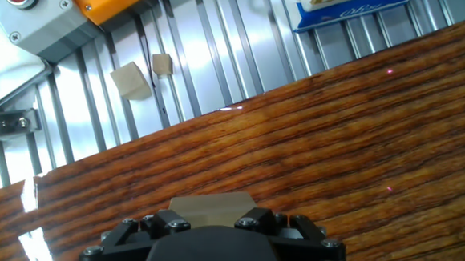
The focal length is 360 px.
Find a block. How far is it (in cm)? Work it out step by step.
Position in the image: (128, 77)
Endpoints: (122, 66), (139, 99)
Size in the image = sqrt((139 - 122)^2 + (99 - 66)^2) = 37 px
True size ≈ 4.3 cm
Depth = focal length * true size / size in the image = 360 * 4.3 / 37 = 41.8 cm
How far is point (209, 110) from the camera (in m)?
0.433
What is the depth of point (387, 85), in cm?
42.8
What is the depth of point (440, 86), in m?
0.426
